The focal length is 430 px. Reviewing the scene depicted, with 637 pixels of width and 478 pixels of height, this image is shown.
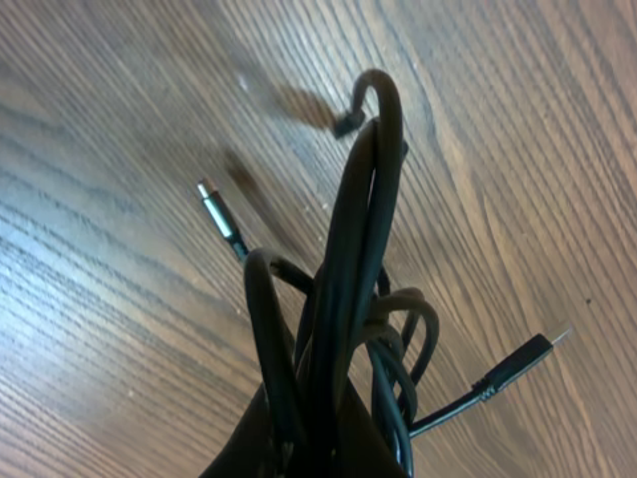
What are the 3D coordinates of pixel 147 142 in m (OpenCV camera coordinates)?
(-0.083, -0.047, 0.209)

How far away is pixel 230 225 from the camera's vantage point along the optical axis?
0.23 m

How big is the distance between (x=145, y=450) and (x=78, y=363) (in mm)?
77

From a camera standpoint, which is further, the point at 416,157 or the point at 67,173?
the point at 416,157

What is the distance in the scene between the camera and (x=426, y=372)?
306 millimetres

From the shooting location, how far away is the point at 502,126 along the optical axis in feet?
0.82

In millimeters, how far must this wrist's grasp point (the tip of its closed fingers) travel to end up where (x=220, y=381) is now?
191

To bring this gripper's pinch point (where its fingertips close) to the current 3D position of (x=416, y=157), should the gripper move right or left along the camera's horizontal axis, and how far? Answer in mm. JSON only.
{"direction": "right", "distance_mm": 57}

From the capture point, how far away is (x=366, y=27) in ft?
0.70

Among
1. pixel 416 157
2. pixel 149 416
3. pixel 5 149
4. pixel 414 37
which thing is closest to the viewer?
pixel 5 149

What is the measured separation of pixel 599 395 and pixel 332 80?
13.56 inches

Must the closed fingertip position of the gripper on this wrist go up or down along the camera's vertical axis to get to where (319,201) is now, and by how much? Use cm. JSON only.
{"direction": "up", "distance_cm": 5.5}

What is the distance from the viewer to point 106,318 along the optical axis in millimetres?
236

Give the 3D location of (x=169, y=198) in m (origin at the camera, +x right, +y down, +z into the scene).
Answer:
(-0.076, -0.021, 0.221)

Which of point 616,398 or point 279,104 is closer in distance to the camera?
point 279,104

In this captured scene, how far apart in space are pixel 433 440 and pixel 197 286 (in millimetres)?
224

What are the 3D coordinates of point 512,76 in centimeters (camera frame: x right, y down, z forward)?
(10.8, -9.1, 24.0)

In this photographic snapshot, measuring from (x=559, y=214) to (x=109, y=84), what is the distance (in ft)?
0.90

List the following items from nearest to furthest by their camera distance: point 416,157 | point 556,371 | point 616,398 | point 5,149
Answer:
point 5,149 < point 416,157 < point 556,371 < point 616,398

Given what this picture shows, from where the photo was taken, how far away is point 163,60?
0.20 metres

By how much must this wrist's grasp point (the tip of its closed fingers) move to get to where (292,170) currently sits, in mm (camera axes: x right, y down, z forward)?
(-12, -70, 135)

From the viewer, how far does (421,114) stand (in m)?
0.23

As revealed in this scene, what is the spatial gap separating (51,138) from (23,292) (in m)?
0.08

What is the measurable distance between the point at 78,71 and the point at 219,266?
0.12m

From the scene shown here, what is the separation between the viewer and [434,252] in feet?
0.89

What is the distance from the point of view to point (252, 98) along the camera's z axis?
0.21 m

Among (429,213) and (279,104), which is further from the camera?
(429,213)
